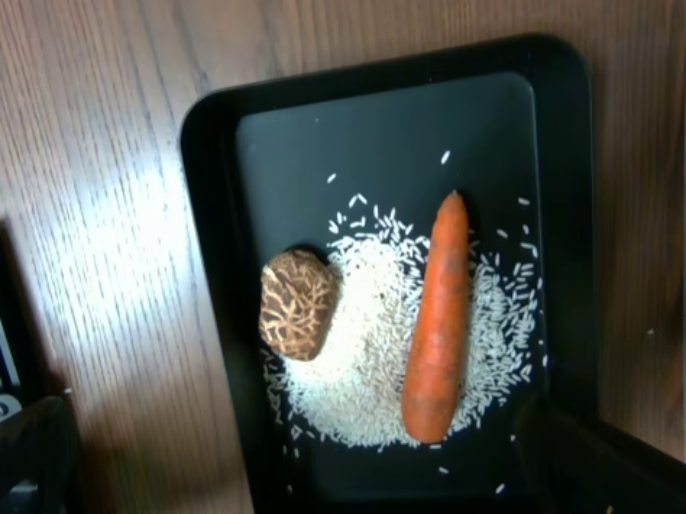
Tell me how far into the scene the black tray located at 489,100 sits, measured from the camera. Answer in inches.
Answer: 9.4 inches
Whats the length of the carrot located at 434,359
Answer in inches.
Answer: 5.4 inches
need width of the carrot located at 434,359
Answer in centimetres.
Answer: 2.4 centimetres
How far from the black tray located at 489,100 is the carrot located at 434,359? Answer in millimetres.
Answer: 137 millimetres
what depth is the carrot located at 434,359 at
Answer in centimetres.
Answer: 25.1 centimetres
